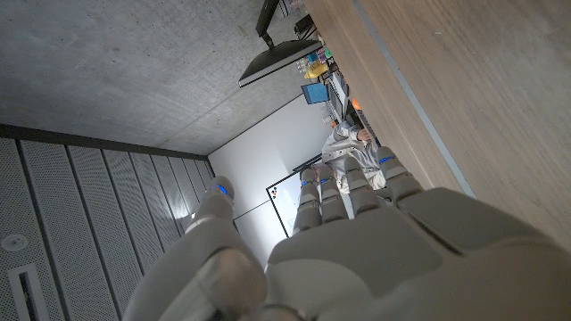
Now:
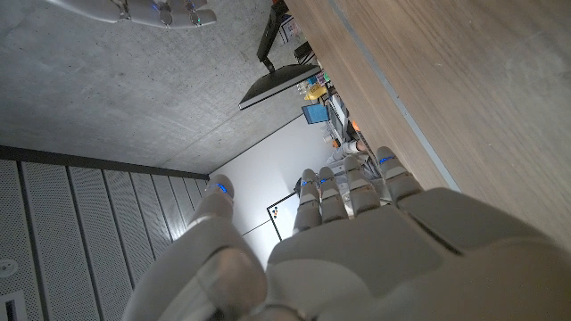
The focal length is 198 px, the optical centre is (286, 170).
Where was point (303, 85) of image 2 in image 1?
[303, 62]
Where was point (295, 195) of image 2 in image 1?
[295, 176]
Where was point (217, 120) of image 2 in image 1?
[215, 100]
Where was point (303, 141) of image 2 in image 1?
[302, 122]
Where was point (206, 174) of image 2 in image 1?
[205, 155]
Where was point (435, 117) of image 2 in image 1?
[433, 87]
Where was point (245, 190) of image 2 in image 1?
[245, 171]
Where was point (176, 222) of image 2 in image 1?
[177, 201]
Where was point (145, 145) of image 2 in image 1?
[143, 125]
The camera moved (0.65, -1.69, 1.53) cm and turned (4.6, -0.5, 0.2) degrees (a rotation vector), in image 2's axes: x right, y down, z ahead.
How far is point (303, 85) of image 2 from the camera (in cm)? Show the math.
Match in image 1: (303, 62)
Lens distortion: small, but non-square pixels can throw off triangulation
Depth by eye ≈ 148.9 cm
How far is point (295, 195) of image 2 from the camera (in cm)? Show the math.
Match in image 1: (295, 176)
Lens distortion: small
Corrected for the turn = (295, 176) rotated by (-4.6, 0.5, -0.2) degrees = (297, 192)
Parallax in y = 192 − 195 = -3 px, too small to triangulate
Depth by eye ≈ 202.7 cm
